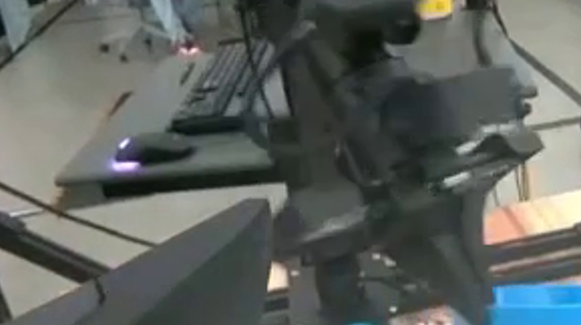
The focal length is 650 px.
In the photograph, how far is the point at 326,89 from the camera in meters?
0.382

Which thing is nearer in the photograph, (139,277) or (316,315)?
(139,277)

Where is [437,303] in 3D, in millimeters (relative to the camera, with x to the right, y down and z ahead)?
(178, 170, 775)

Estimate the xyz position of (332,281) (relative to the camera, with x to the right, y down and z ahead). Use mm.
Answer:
(53, 137, 769)

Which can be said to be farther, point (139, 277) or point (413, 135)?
point (413, 135)

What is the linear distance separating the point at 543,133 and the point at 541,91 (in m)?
0.541

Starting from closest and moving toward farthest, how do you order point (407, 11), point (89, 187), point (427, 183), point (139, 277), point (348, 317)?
point (139, 277)
point (407, 11)
point (427, 183)
point (348, 317)
point (89, 187)

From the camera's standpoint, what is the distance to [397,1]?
31.4 cm

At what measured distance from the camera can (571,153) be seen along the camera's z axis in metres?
2.793

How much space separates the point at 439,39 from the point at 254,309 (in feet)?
3.978

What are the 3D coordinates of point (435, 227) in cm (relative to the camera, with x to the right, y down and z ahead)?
(8.0, 3.6, 35.3)

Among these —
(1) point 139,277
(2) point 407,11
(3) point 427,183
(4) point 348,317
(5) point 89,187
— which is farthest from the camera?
(5) point 89,187

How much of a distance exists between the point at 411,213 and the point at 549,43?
421.8 cm

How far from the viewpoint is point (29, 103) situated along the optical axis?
4.414 metres

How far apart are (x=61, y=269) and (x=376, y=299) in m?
0.336

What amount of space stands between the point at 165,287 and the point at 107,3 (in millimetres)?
6383

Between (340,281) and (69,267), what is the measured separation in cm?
28.3

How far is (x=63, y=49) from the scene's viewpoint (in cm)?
545.0

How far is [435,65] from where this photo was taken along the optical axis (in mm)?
1123

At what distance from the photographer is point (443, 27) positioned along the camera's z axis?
1.308 m

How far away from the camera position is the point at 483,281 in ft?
1.171

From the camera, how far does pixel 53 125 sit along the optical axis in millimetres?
3987

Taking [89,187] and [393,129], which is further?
[89,187]
